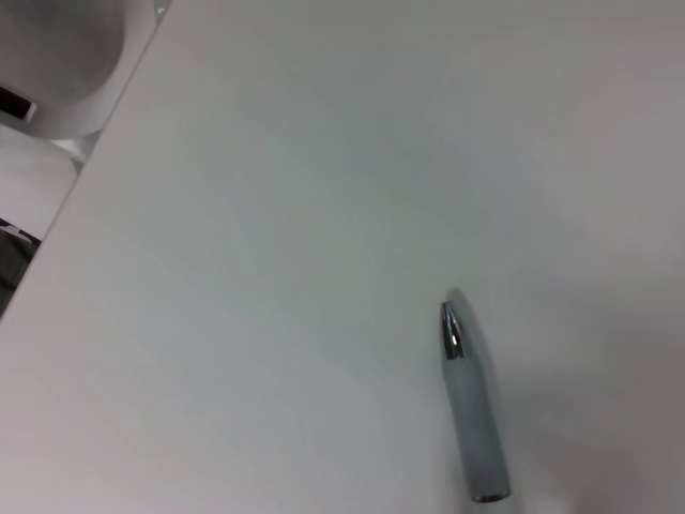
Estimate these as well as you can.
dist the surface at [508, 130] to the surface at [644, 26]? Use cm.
5.0 cm

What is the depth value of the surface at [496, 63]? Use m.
0.195 m

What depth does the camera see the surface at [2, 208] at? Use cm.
74.3 cm

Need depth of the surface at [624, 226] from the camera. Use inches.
7.5 in

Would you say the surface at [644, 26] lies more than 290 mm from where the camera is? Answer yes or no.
no

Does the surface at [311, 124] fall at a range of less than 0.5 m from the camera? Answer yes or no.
yes

